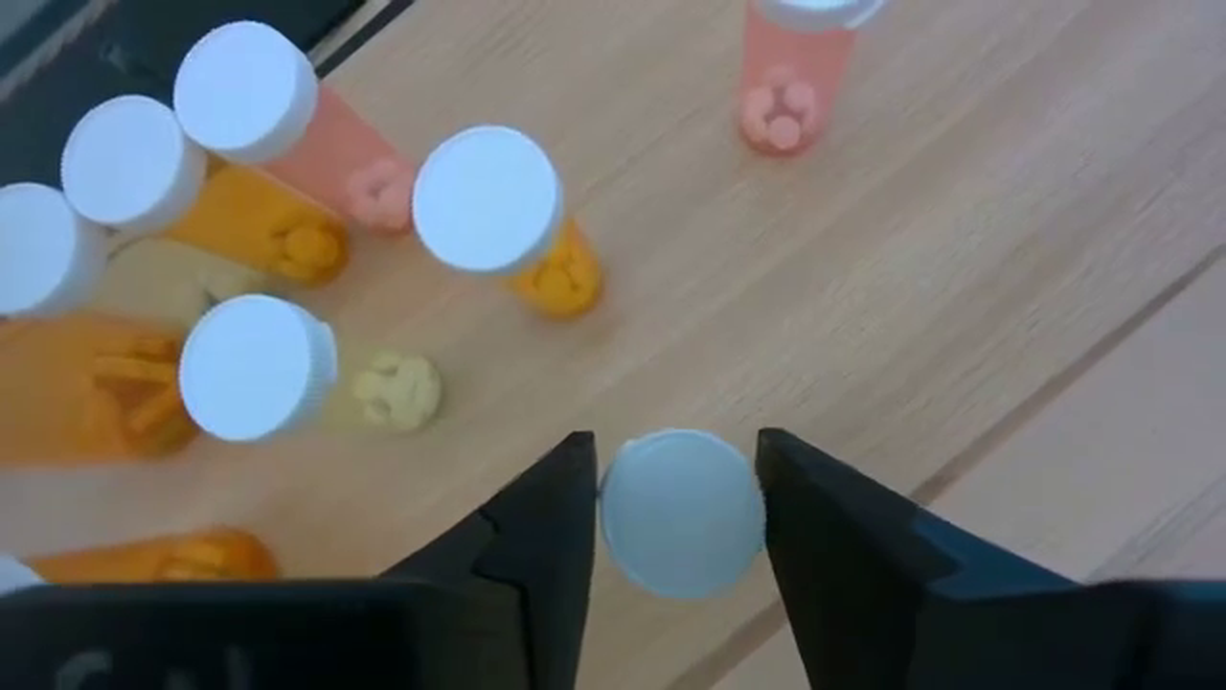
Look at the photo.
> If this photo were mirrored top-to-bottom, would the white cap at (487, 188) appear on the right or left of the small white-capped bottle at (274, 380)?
right
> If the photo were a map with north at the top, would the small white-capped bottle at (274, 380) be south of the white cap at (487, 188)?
yes
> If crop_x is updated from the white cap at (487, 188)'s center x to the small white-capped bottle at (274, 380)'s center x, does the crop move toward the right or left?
left
